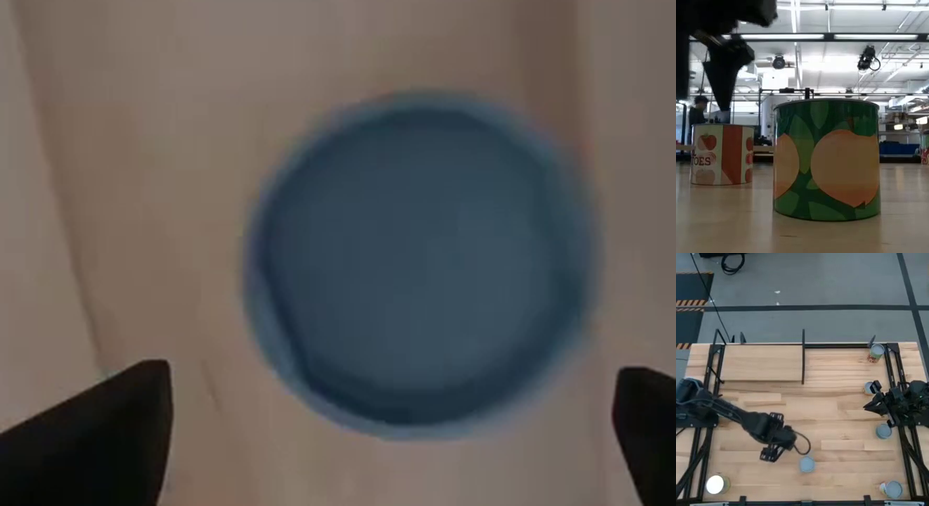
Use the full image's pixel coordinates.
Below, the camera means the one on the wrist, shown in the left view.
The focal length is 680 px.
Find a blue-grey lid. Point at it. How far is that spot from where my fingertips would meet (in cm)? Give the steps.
Where the fingertips would meet: at (410, 404), depth ≈ 11.0 cm
Blue-grey lid: at (421, 262), depth ≈ 18.1 cm
Ahead = object depth - fingertip depth = 18.1 - 11.0 = 7.1 cm
Right of the fingertips ≈ 0.9 cm
Down from the fingertips ≈ -2.5 cm
Straight-line distance = √(ahead² + right² + down²) = √(7.1² + 0.9² + (-2.5)²) = 7.6 cm
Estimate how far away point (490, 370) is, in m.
0.188
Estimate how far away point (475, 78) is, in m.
0.169
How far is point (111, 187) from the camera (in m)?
0.181
